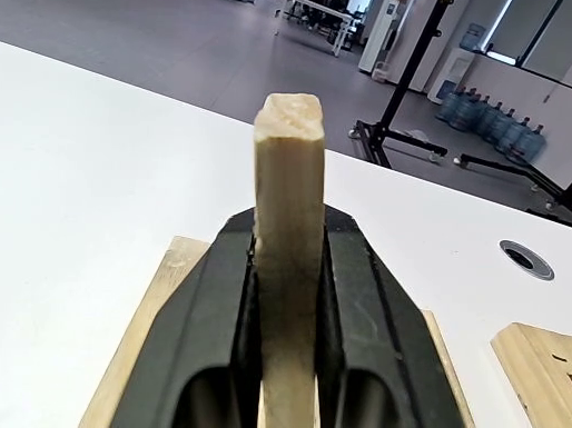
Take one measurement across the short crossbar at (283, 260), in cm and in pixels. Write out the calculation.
True size ≈ 1.3 cm
Edges: (254, 260), (321, 260)
Size in pixels = 321 − 254 = 67 px
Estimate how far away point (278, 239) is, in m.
0.064
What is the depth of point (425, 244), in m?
0.335
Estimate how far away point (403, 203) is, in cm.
39.0
